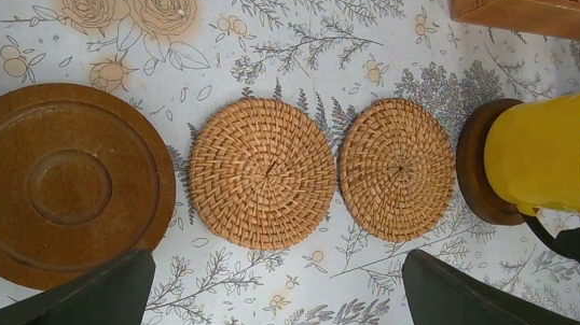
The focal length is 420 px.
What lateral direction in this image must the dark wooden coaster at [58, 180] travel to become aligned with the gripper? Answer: right
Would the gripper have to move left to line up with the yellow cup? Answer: no
